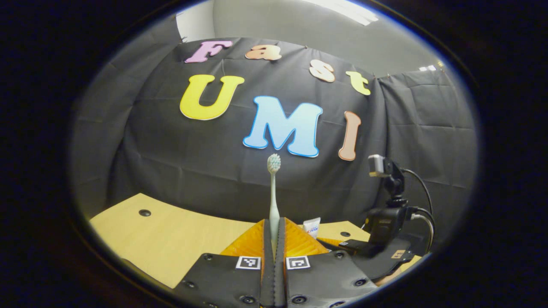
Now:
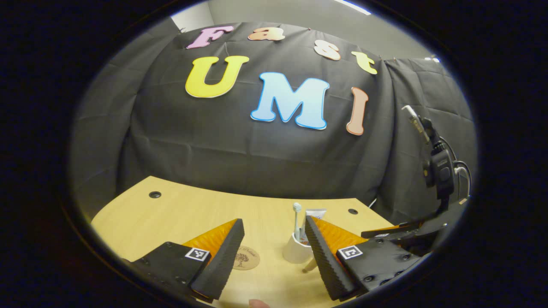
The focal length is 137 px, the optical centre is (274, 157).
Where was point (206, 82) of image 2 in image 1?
[200, 102]
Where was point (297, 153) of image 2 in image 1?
[289, 180]
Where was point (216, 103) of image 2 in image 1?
[210, 126]
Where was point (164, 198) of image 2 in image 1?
[153, 217]
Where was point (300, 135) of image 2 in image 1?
[292, 163]
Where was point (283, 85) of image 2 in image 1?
[276, 111]
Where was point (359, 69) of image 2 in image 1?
[353, 90]
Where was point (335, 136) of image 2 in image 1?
[327, 163]
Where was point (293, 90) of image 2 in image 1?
[287, 115]
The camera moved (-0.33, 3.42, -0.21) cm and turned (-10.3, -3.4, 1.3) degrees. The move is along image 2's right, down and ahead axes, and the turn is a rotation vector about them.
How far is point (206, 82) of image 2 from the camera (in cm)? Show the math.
In image 1: (200, 102)
Lens distortion: too large to triangulate
Estimated depth ≈ 62.1 cm
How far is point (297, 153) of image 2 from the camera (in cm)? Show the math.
In image 1: (289, 180)
Lens distortion: small
With the camera's turn undone = (289, 180) rotated by (10.3, 3.4, -1.3) degrees = (297, 155)
Shift in y = 155 − 153 = 2 px, too small to triangulate
Estimated depth ≈ 77.1 cm
